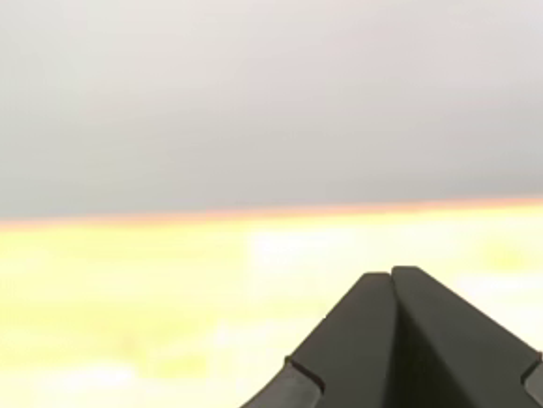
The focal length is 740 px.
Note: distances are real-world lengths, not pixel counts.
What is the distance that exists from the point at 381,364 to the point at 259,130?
3.201 feet

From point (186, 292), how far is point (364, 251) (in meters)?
0.115

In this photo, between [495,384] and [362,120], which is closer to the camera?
[495,384]

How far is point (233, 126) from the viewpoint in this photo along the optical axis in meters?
1.038

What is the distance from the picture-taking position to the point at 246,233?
1.621ft

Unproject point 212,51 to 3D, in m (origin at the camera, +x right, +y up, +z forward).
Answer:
(-0.078, 0.206, 0.991)

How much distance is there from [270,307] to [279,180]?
66.8 cm

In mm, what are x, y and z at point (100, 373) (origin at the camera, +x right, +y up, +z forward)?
(-83, -83, 372)

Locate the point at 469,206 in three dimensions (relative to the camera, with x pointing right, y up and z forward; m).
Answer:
(0.141, -0.002, 0.516)

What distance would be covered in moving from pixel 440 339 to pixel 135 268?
395mm

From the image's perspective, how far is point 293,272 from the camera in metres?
0.448

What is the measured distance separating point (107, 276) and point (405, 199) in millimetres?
716

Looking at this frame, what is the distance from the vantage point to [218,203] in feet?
3.572

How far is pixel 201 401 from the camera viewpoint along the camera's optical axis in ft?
1.153

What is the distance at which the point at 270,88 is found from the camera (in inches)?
40.06

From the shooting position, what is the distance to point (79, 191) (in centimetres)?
107.1

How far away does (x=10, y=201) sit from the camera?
1.073m

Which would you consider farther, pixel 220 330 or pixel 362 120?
pixel 362 120

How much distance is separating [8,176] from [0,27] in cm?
21.2

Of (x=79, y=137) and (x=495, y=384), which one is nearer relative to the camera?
(x=495, y=384)

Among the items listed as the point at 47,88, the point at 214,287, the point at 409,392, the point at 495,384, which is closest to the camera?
the point at 495,384

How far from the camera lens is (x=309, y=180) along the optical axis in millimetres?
1081

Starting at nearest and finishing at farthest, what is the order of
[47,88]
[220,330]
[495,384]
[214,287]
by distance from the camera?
[495,384], [220,330], [214,287], [47,88]
